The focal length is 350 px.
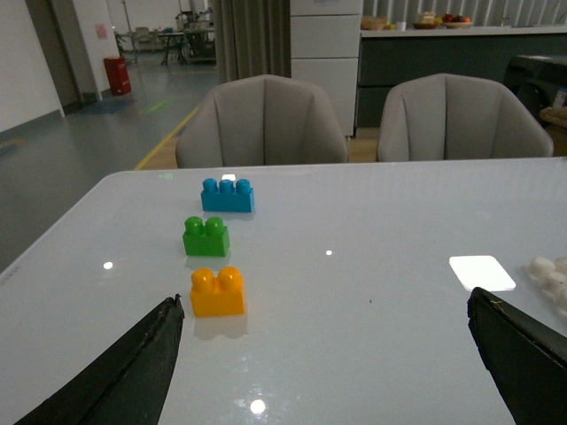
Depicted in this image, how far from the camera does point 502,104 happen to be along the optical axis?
993 mm

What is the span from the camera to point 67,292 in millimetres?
501

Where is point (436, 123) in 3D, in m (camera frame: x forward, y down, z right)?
(1.029, -0.276, 0.447)

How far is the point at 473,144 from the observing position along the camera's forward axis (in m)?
1.024

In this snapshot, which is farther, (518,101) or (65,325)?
(518,101)

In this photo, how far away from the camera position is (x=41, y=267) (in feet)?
1.811

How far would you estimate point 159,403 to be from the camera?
0.280ft

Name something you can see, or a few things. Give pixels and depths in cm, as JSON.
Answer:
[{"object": "yellow block", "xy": [217, 295], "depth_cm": 42.3}]

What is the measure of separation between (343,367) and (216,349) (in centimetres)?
14.3

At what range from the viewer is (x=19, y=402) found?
360mm

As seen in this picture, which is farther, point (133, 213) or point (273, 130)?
point (273, 130)

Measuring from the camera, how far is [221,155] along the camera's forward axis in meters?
1.054

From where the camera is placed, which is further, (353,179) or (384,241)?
(353,179)

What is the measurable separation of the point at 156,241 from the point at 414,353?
43.1 centimetres

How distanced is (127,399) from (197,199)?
0.679 metres

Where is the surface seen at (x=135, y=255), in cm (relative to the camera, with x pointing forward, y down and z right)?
(56.7, 6.1, -23.8)

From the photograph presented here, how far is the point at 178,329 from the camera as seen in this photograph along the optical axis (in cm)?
9.6

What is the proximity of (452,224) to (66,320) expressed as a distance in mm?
614
